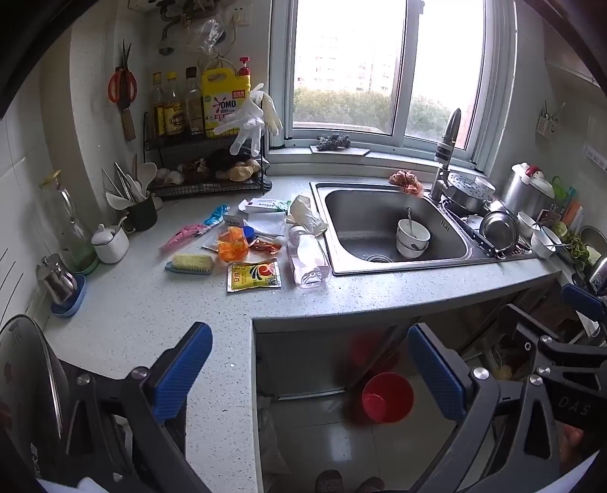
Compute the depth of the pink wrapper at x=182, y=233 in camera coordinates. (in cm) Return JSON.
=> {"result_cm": 46.7}
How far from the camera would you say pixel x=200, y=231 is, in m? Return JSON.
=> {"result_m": 0.500}
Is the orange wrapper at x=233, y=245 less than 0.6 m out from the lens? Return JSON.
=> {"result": true}
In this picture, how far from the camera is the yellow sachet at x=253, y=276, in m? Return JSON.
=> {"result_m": 0.415}
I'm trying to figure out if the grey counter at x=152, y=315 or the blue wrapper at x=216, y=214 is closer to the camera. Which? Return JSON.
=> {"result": "grey counter"}
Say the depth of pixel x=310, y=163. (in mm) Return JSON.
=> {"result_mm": 742}
